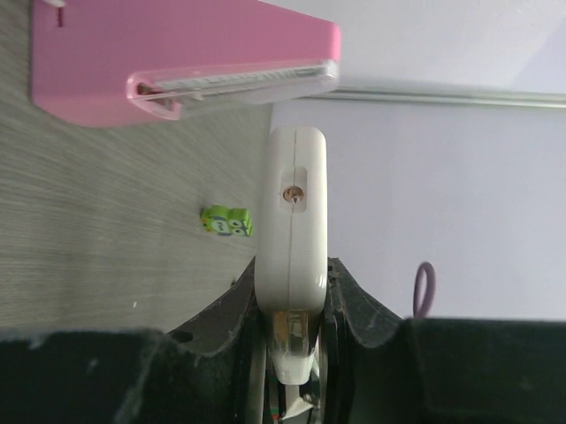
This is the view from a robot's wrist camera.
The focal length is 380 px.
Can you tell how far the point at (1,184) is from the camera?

9.6 inches

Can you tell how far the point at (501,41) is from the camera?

29.1 inches

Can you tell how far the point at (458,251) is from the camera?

35.0 inches

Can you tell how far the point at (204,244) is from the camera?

23.1 inches

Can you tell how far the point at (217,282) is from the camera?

25.8 inches

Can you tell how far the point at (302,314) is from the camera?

3.8 inches

